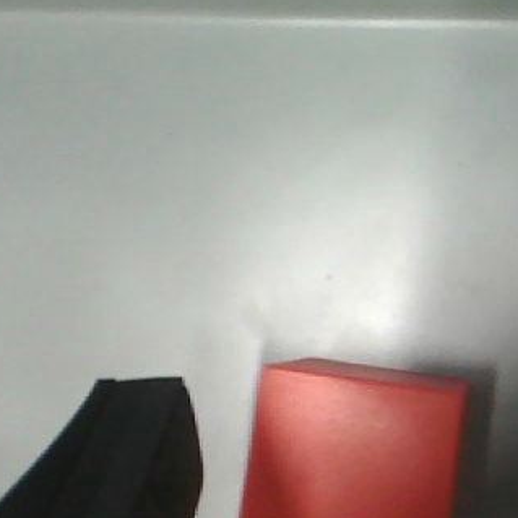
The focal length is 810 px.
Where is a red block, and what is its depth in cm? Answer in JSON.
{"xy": [351, 479], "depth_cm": 13.4}
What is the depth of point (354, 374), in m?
0.142
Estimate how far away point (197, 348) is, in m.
0.186
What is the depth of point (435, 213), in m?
0.184
